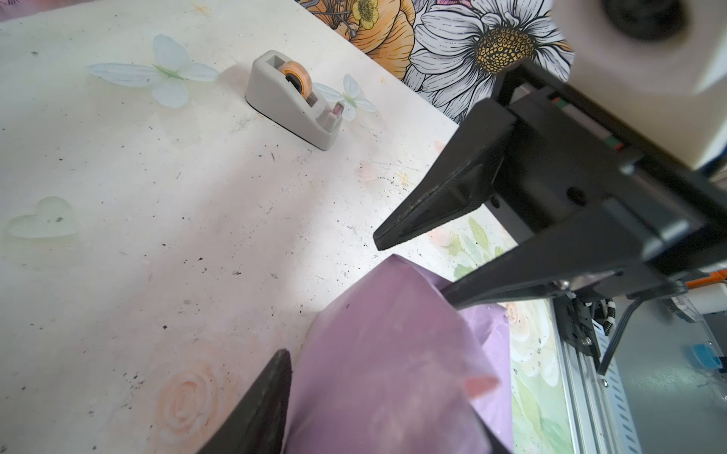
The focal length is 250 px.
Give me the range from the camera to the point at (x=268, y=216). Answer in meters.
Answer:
0.258 m
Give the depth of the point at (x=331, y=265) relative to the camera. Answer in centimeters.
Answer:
26.2 cm
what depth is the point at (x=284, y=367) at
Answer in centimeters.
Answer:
8.6 cm
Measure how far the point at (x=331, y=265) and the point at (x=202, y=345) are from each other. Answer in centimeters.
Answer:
12.3 cm
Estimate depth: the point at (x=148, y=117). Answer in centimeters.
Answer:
25.3 cm
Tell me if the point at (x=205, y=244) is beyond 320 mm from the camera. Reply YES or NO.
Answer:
NO
